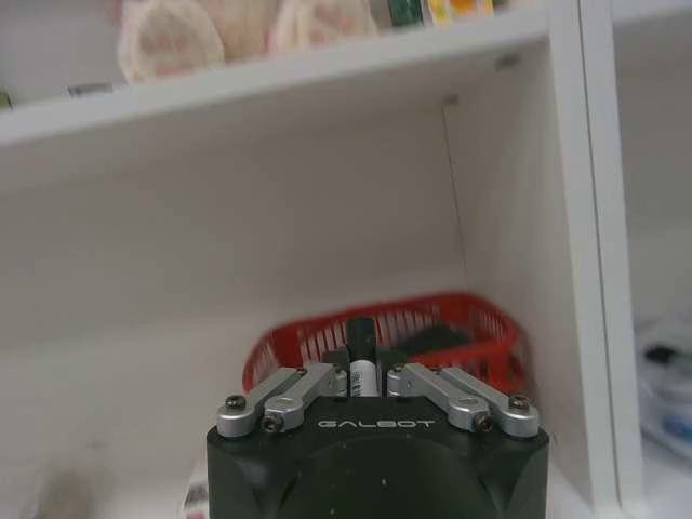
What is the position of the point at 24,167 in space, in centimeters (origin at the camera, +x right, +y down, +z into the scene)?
(-25.3, -7.7, 33.5)

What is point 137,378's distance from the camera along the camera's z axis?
520mm

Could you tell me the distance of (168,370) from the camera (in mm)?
520

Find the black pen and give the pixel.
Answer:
[360,337]

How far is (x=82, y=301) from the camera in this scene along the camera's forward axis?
0.50m

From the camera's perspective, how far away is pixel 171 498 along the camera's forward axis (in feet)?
1.34

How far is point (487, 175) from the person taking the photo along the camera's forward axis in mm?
386

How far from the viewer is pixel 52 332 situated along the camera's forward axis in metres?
0.51

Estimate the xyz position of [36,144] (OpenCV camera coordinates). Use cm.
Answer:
(-19.1, -7.5, 26.3)

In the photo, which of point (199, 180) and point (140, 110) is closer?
point (140, 110)

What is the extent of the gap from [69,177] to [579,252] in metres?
0.47

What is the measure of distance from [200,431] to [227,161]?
0.33 metres

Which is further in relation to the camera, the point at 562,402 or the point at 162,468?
the point at 162,468

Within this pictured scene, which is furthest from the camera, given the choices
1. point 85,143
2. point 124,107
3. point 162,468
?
point 162,468

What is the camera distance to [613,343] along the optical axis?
28.2cm

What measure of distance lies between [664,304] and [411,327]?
328mm

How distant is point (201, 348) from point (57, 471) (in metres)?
0.21

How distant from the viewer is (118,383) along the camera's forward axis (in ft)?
1.71
